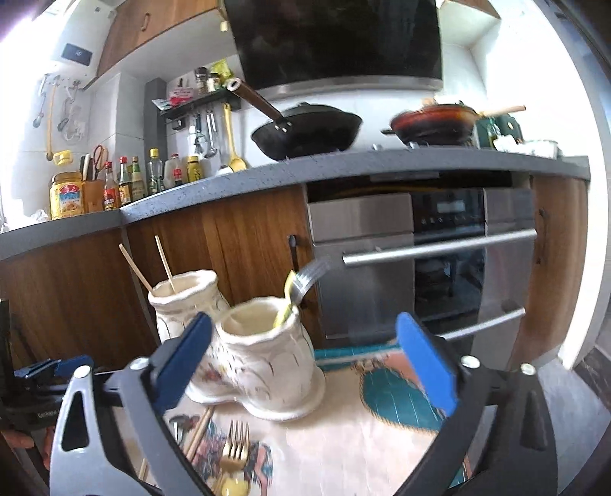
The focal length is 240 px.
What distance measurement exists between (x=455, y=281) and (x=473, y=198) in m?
0.19

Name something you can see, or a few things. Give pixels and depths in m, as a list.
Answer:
- gold fork (235, 446): 0.167 m
- vase (264, 366): 0.177 m

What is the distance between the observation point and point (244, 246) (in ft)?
1.51

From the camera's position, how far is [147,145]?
2.922 feet

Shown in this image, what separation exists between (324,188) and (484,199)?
0.36 m

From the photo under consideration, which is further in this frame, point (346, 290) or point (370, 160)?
point (346, 290)

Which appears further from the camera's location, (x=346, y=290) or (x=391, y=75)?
(x=391, y=75)

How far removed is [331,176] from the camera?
38.8 cm

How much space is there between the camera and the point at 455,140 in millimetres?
564

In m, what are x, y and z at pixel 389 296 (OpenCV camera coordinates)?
(0.181, 0.096, 0.459)

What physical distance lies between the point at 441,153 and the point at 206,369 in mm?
491

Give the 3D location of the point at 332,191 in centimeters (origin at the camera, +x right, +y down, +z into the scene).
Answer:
(6.1, -12.0, 46.4)

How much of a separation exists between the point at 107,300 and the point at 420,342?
0.60 meters

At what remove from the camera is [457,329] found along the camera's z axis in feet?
1.44

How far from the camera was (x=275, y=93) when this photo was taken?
32.86 inches

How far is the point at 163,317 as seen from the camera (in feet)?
0.65

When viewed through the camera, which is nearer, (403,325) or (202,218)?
(403,325)

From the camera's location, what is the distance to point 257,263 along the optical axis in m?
0.47
